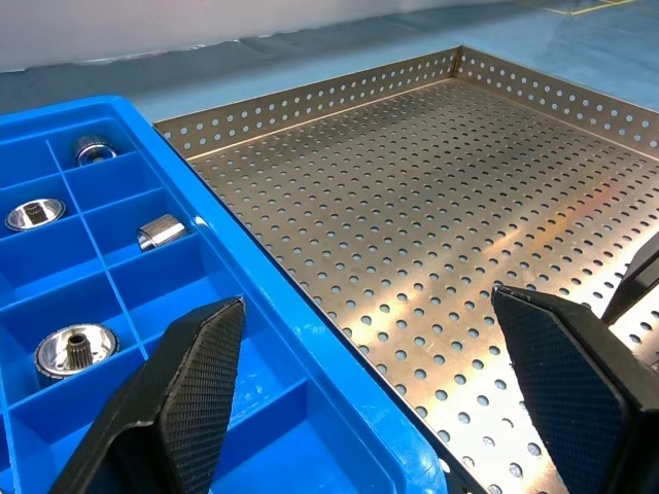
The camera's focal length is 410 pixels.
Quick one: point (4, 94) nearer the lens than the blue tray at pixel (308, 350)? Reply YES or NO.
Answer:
NO
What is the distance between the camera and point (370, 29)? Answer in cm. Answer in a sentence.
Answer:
The camera sees point (370, 29) at a depth of 67.6 centimetres.
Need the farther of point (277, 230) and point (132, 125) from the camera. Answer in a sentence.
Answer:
Given point (277, 230) and point (132, 125), the farther one from the lens is point (277, 230).
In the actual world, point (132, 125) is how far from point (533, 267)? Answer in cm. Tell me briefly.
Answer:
Straight-line distance, point (132, 125) to point (533, 267): 30.5 centimetres.
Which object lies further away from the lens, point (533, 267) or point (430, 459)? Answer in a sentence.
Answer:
Between point (533, 267) and point (430, 459), the one lying at greater depth is point (533, 267).
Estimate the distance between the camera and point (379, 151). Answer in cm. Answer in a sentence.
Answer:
From where the picture was taken, point (379, 151) is about 41.7 centimetres away.
